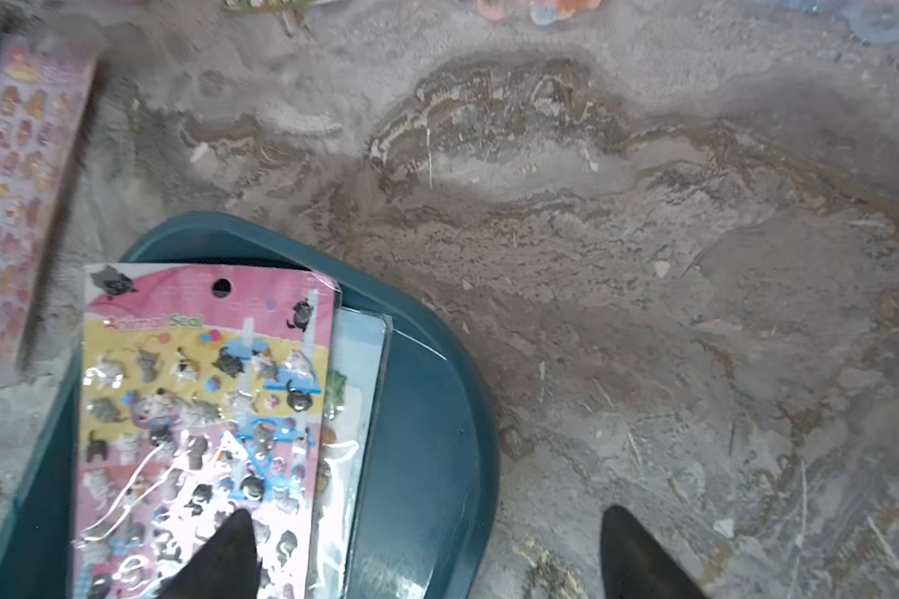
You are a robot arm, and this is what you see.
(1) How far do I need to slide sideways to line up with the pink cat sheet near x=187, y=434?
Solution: Should be 10.5 centimetres left.
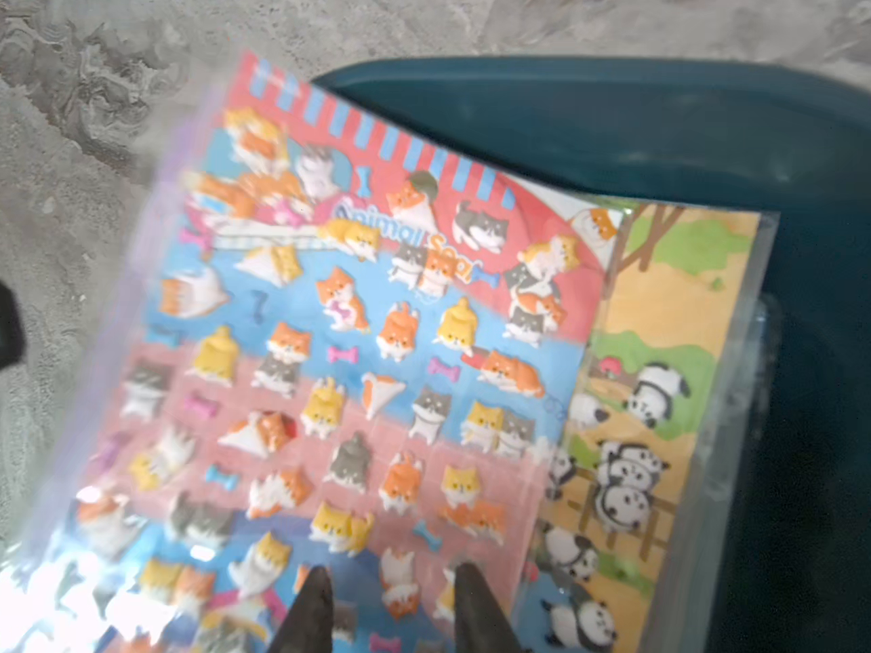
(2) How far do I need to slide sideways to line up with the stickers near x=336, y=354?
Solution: Should be 1.5 centimetres left.
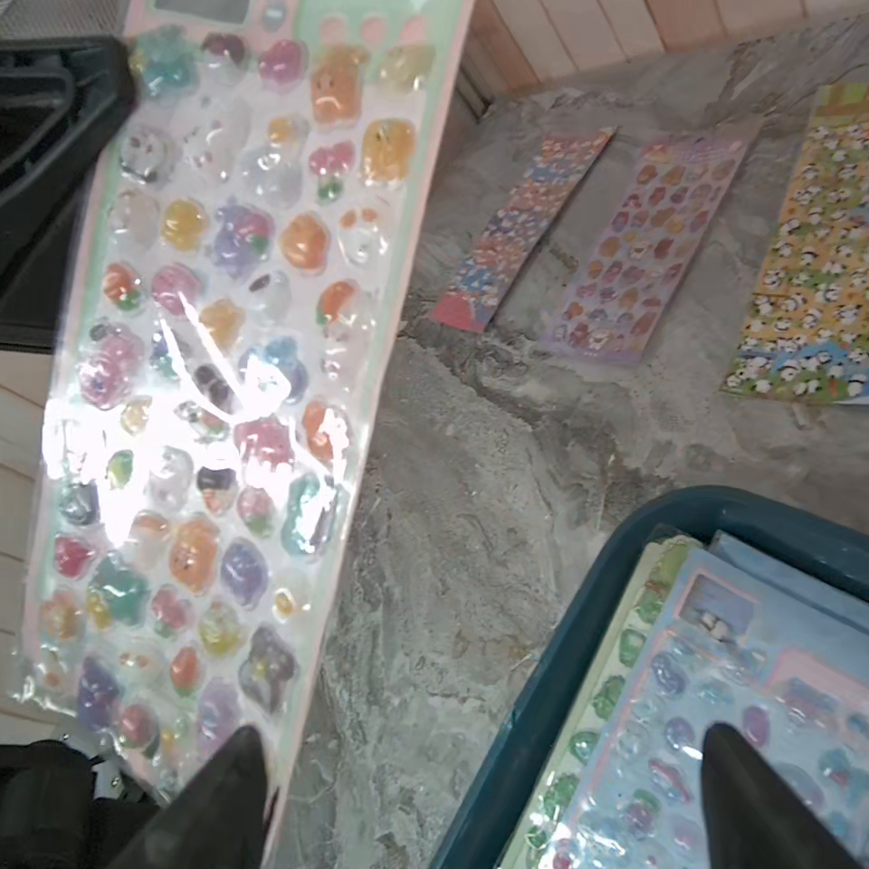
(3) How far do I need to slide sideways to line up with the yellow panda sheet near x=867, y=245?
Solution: Should be 21.2 centimetres right.
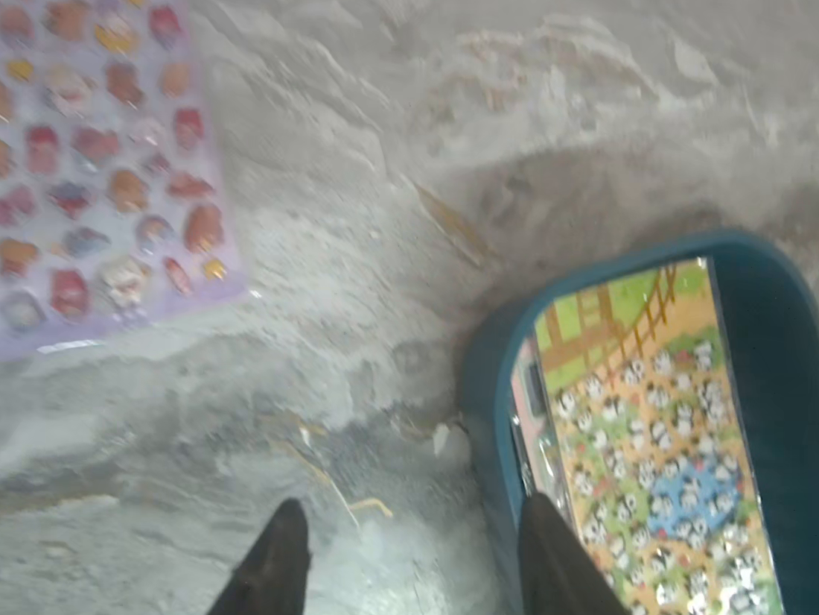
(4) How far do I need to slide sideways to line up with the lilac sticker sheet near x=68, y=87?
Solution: Should be 14.0 centimetres left.
